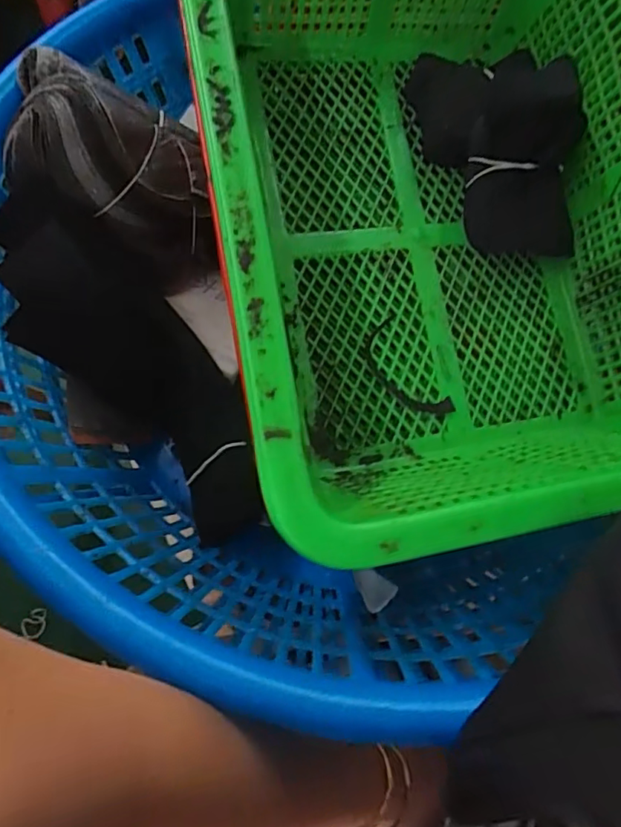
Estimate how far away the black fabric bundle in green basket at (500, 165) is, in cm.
37.8
